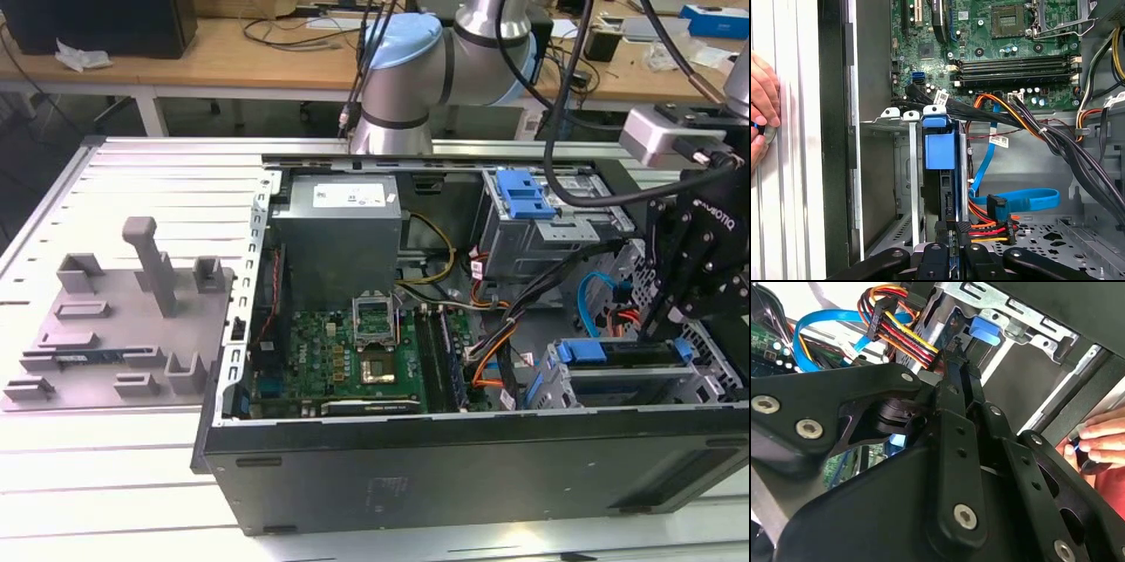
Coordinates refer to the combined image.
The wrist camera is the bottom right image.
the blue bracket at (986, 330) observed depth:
16 centimetres.
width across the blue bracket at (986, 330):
1 centimetre.
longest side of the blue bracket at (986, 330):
2 centimetres.
